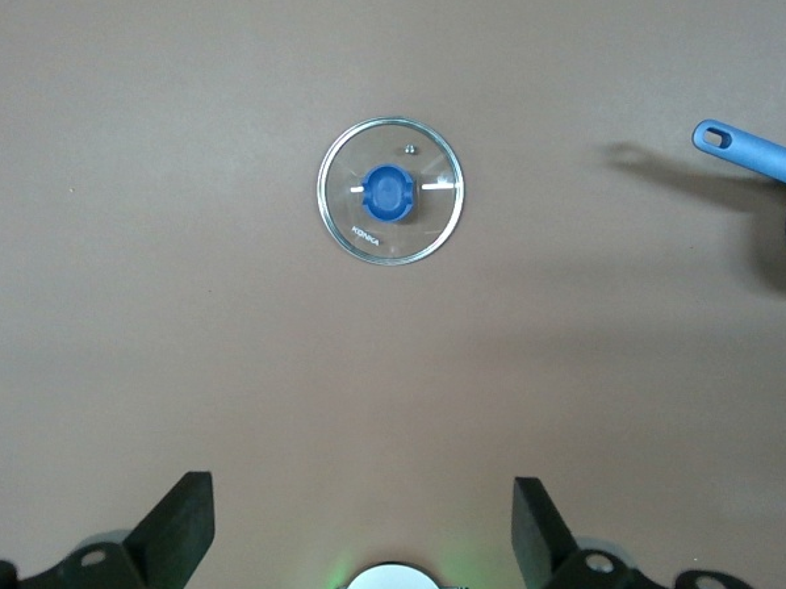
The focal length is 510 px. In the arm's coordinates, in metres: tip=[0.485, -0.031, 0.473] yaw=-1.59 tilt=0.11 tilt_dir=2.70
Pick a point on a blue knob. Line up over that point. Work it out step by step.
Blue knob: pixel (387, 186)
Spot straight below the gripper: (405, 290)
Gap right in the picture ≈ -0.016 m
Gap up in the picture ≈ 0.123 m
Picture right, in the arm's axes = (cos(yaw), sin(yaw)) = (cos(-1.59), sin(-1.59)) = (-0.019, -1.000)
Picture up, in the arm's axes = (-sin(yaw), cos(yaw)) = (1.000, -0.019)
Move = gap right × picture right + gap up × picture up = -0.016 × (-0.019, -1.000) + 0.123 × (1.000, -0.019) = (0.123, 0.014) m
Target = tip + move = (0.485, -0.031) + (0.123, 0.014) = (0.608, -0.017) m
Length of the move = √(0.123² + 0.014²) = 0.124 m
Lined up already (within 0.02 m)? 0.124 ≥ 0.02, so no
